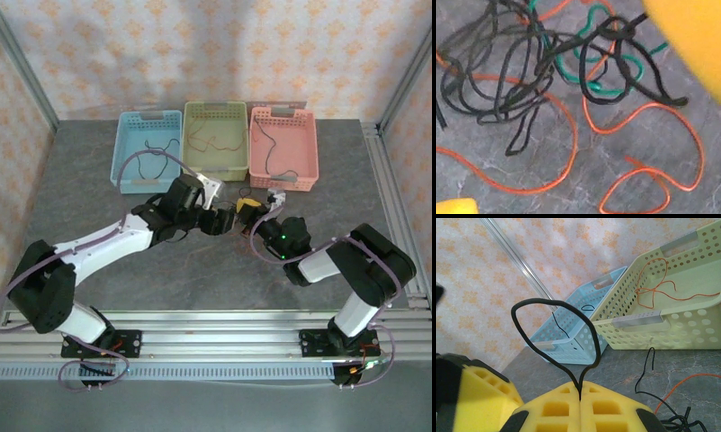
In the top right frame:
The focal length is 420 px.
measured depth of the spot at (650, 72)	26.8 centimetres
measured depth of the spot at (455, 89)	23.2 centimetres
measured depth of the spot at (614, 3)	27.1 centimetres
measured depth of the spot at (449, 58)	22.7 centimetres
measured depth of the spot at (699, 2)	9.4 centimetres
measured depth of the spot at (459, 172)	22.4 centimetres
